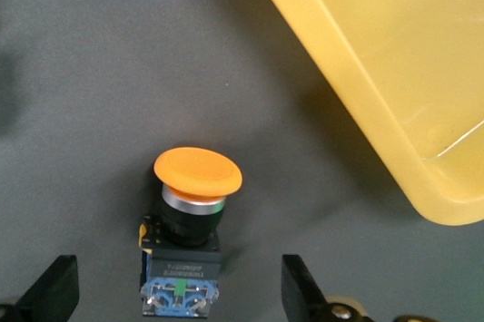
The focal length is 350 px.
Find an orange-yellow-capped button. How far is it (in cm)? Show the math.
Pixel: (196, 171)
Edge pixels: (155, 173), (241, 173)
Size in the image = 241 - 155 = 86 px
Real size ~ 3.9 cm
Depth = focal length * real size / size in the image = 350 * 3.9 / 86 = 15.9 cm
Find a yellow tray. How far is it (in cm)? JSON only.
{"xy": [381, 2], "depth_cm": 16.1}
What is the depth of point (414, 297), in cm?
22.8
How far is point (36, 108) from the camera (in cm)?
15.7
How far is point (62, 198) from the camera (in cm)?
17.2
